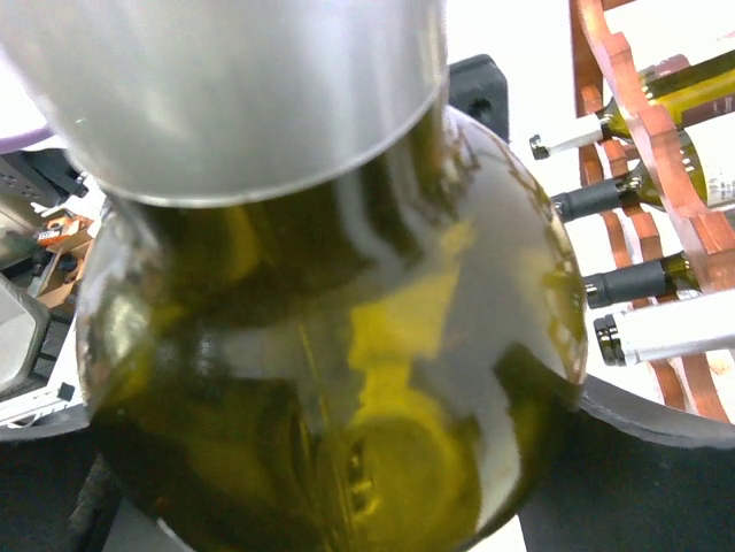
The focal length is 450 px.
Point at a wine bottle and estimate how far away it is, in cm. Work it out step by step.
Location: (662, 276)
Edge pixels: (638, 265), (644, 296)
Size in the image = sqrt((644 - 638)^2 + (296 - 265)^2) = 32 px
True size: about 2.5 cm
Depth = focal length * true size / size in the image = 450 * 2.5 / 32 = 35.2 cm
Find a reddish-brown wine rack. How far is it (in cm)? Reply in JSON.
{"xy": [603, 56], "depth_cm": 36.2}
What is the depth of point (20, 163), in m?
0.383
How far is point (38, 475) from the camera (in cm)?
5.4
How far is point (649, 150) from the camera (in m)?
0.295
